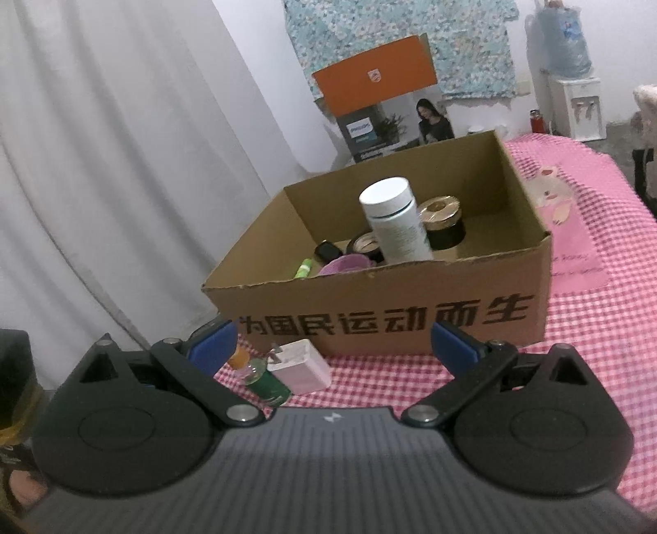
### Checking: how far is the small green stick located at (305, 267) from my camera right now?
Somewhere near 45.7 cm.

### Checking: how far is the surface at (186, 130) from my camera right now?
Somewhere near 123.4 cm.

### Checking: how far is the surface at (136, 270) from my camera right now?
Somewhere near 104.7 cm.

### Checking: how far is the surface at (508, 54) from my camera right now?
Somewhere near 118.0 cm.

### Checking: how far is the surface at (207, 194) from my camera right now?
Somewhere near 133.2 cm.

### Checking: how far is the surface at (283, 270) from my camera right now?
Somewhere near 43.4 cm.

